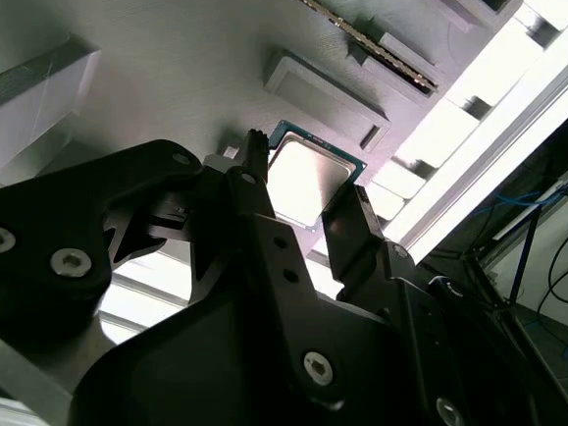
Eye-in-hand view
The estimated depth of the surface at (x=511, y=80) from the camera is 18.5 centimeters.
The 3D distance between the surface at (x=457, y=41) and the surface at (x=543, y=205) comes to 115.3 centimeters.
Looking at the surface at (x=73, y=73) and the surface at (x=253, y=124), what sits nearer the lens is the surface at (x=73, y=73).
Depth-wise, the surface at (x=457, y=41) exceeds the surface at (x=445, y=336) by 7.8 centimeters.
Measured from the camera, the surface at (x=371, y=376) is 7.5 centimeters away.
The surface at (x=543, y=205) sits 110.8 centimeters from the camera.
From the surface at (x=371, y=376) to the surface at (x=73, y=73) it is 15.6 centimeters.
